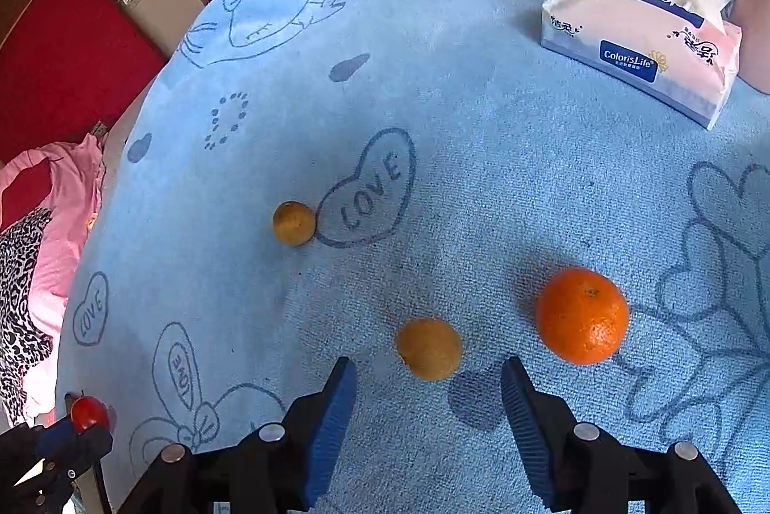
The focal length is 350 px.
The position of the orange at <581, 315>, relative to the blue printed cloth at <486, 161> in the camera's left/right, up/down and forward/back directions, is 2.5 cm right, 7.7 cm down and 6.1 cm back.
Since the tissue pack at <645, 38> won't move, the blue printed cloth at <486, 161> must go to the right in the image to meet it.
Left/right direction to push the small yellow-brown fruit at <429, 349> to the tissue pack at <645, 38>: right.
